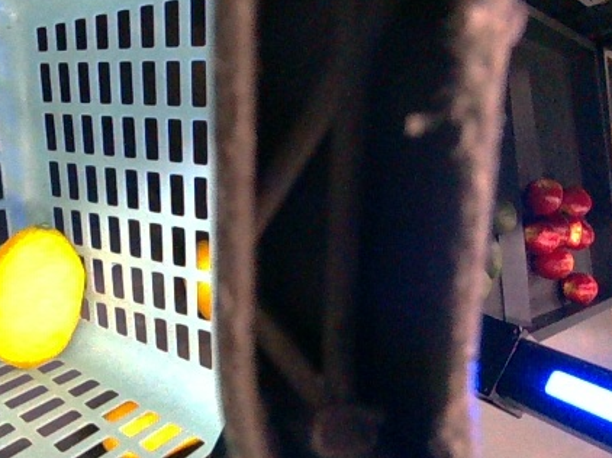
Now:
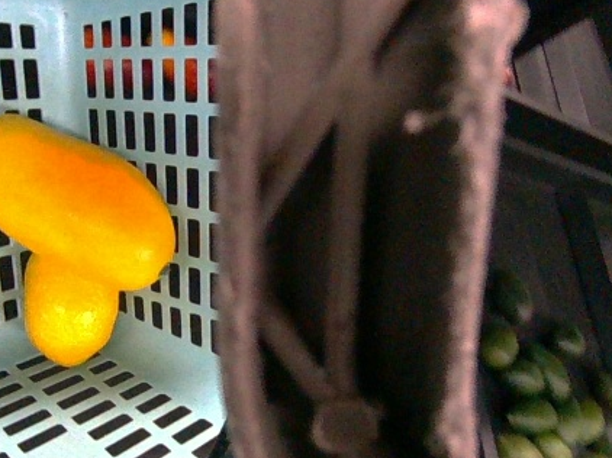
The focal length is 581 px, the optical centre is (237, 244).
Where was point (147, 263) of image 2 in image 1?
moved
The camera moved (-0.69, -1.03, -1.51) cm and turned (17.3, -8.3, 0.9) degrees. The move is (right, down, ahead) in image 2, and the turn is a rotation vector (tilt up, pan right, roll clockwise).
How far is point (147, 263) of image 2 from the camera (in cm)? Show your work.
Same point in image 1: it moved, so can't triangulate
Depth by eye ≈ 28.9 cm
